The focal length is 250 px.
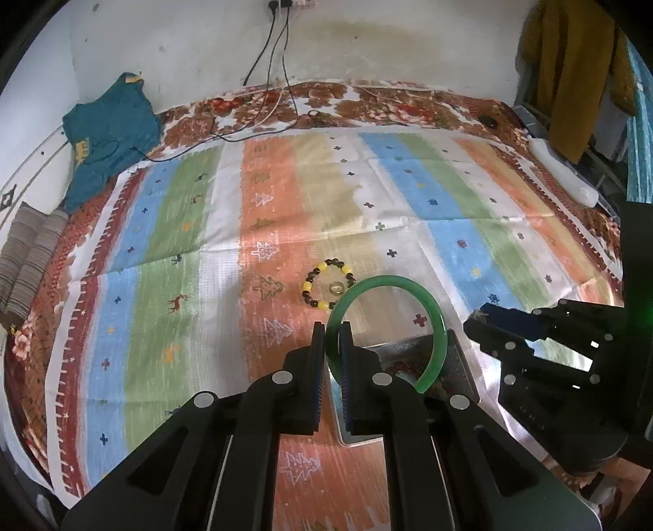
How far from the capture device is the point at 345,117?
0.705 metres

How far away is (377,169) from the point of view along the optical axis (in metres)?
0.524

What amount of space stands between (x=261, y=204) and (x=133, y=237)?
276mm

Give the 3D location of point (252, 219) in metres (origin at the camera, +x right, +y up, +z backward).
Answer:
(-0.136, 0.086, -0.416)

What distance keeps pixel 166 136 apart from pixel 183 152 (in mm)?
182

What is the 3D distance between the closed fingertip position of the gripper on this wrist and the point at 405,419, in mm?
75

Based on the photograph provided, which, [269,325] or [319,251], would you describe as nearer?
[269,325]

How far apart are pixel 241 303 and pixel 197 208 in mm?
243

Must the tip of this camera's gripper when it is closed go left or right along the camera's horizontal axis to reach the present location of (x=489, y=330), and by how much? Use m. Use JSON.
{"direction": "right", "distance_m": 0.107}

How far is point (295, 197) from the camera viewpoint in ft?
1.491

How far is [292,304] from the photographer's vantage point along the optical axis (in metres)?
0.324

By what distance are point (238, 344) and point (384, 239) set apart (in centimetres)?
27.0

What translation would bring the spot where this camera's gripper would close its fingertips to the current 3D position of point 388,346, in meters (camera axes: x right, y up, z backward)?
(0.058, -0.042, -0.108)

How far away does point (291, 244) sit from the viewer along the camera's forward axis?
15.18 inches

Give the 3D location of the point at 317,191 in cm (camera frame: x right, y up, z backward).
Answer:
(-2.5, 15.0, -46.7)

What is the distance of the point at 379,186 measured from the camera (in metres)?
0.485

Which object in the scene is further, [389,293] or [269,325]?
[389,293]

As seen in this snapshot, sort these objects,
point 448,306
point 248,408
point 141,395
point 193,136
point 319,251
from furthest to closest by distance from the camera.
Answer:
point 193,136, point 319,251, point 448,306, point 141,395, point 248,408

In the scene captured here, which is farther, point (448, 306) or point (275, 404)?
point (448, 306)

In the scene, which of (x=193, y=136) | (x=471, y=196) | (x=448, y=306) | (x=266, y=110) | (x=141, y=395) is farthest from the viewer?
(x=266, y=110)

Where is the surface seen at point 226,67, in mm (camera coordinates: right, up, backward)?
(-398, 772, -663)

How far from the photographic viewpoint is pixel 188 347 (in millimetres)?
270

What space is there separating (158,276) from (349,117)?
71.3 cm

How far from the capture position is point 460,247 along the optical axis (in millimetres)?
400

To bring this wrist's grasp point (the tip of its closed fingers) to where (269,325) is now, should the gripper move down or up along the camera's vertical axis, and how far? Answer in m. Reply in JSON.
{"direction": "down", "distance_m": 0.035}

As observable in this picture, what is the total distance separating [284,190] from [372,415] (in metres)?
0.456

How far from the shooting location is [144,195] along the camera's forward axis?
1.507 feet
